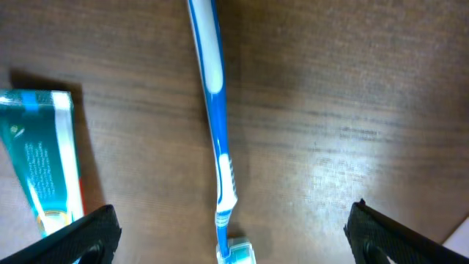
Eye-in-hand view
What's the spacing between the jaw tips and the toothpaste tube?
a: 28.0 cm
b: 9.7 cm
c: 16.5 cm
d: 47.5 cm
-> b
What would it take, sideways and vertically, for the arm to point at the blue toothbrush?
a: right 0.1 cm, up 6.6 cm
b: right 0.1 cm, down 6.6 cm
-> b
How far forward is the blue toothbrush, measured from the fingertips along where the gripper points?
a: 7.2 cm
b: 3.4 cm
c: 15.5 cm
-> b
